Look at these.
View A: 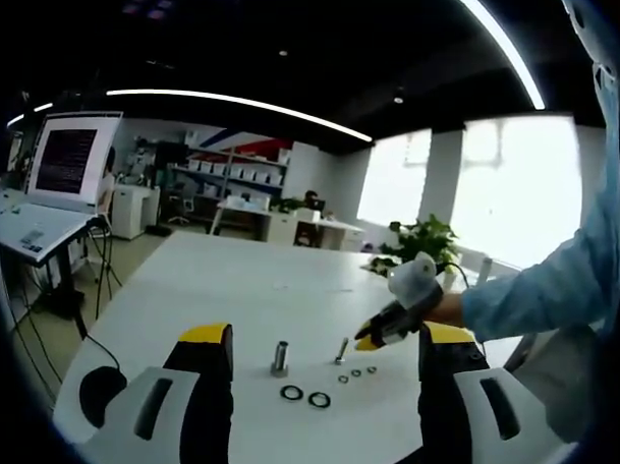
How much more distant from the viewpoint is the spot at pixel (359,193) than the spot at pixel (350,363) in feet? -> I'd say 14.7 ft.
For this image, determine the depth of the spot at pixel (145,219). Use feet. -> I'd estimate 10.1 ft.
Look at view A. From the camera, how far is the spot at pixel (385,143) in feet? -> The spot at pixel (385,143) sits about 14.0 ft away.
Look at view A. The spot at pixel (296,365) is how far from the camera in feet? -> 1.1 ft from the camera.
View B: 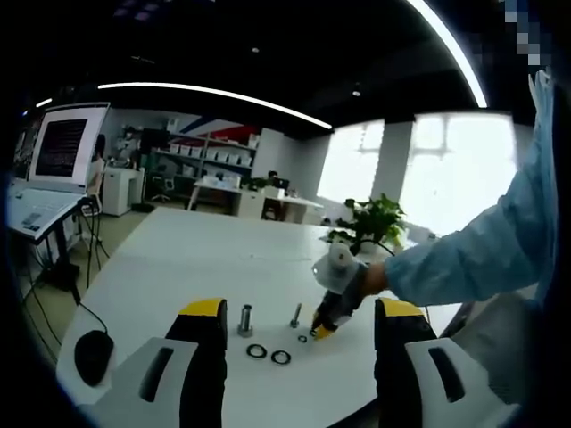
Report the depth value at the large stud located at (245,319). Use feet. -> The camera is 1.0 ft from the large stud located at (245,319).
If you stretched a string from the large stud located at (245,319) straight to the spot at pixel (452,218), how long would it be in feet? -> Around 8.6 ft.
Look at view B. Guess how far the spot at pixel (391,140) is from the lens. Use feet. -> I'd say 9.5 ft.
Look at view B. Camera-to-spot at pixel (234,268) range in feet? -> 1.8 ft.
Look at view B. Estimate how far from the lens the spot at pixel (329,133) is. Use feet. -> It's about 15.8 ft away.
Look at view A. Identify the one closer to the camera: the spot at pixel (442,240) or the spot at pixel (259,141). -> I'd say the spot at pixel (442,240).
